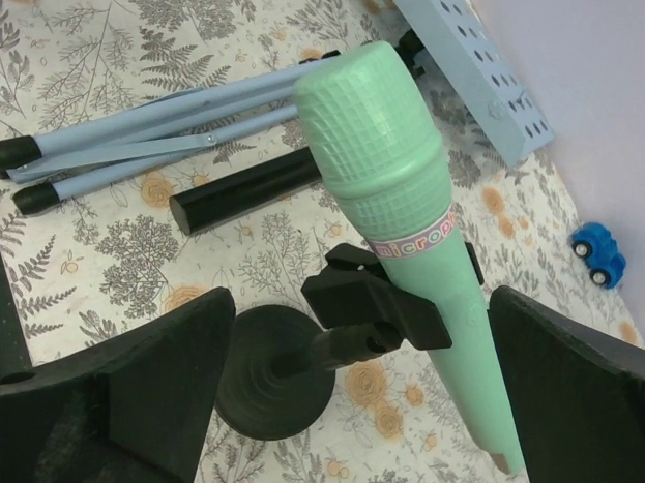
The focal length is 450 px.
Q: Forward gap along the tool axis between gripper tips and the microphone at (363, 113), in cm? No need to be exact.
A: 3 centimetres
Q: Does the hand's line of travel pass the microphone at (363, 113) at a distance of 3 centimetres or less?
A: no
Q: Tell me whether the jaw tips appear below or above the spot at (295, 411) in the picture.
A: above
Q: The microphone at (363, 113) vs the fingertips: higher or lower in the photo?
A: higher
